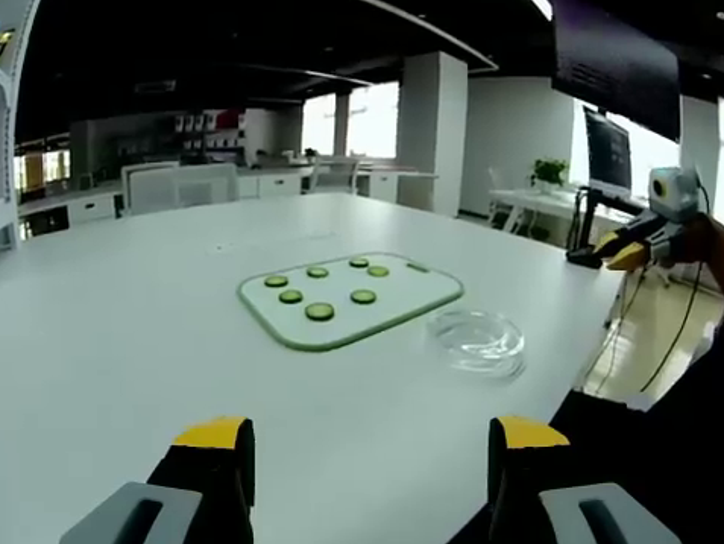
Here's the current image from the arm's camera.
The depth of the spot at (563, 338) is 33 centimeters.
From the green-rimmed cutting board located at (404, 301) to the spot at (222, 271) it is 29 centimeters.
The depth of the spot at (222, 271) exceeds that of the green-rimmed cutting board located at (404, 301) by 8 centimeters.
The distance between the lens and the spot at (358, 205) is 110 centimeters.
The spot at (137, 459) lies at roughly 15 centimeters from the camera.
